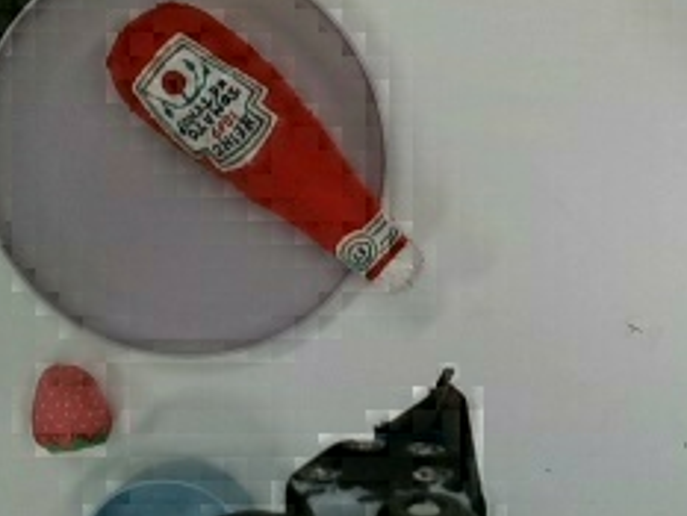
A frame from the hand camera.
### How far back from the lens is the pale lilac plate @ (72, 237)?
The depth is 575 millimeters.

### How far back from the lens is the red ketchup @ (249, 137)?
The depth is 536 millimeters.

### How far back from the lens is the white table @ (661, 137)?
The depth is 573 millimeters.

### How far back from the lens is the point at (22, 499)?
The depth is 582 millimeters.

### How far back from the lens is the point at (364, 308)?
The depth is 579 millimeters.

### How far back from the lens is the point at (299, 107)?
The depth is 540 millimeters.

